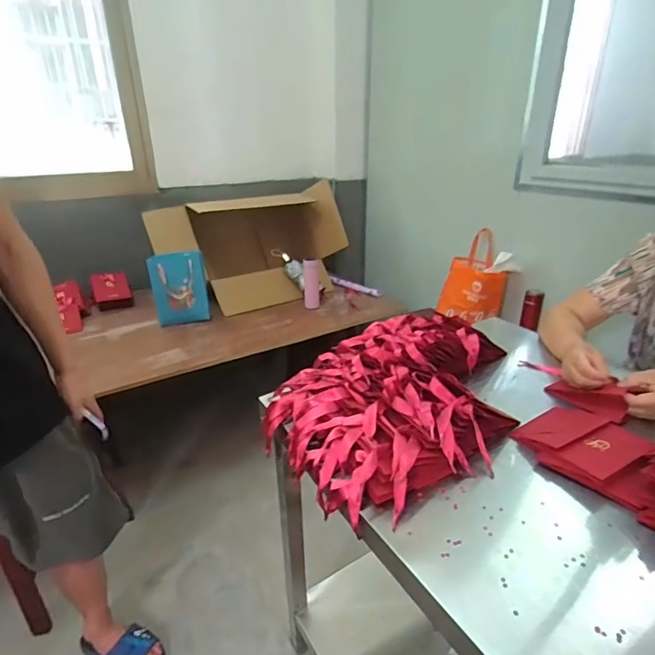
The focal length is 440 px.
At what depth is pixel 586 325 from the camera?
1.098 meters

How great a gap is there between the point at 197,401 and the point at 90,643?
109.1 centimetres

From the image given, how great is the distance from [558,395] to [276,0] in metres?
1.994

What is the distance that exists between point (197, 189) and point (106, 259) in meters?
0.573

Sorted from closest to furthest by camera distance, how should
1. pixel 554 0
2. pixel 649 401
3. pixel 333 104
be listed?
pixel 649 401 → pixel 554 0 → pixel 333 104

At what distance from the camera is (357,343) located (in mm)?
859

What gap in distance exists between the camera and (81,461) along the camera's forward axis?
0.833 meters

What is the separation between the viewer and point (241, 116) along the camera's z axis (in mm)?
2100

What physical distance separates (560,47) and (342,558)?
69.47 inches

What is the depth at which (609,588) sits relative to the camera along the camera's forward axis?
0.495 meters

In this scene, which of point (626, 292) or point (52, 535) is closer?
point (52, 535)

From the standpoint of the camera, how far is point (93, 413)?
2.863 feet

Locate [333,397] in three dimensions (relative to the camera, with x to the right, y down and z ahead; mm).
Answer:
(10, 118, 736)

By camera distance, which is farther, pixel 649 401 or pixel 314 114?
pixel 314 114

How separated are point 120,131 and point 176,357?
1259mm

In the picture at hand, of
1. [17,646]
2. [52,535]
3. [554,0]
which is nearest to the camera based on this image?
[52,535]

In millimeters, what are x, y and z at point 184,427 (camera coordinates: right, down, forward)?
(-688, 479, 2100)

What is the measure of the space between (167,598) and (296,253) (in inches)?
61.67

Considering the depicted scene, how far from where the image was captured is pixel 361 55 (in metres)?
2.178

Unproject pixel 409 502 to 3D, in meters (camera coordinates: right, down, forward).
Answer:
(0.114, 0.244, 0.608)

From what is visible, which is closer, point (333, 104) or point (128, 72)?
point (128, 72)

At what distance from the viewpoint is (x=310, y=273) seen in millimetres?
1891

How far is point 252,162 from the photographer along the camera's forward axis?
7.227ft
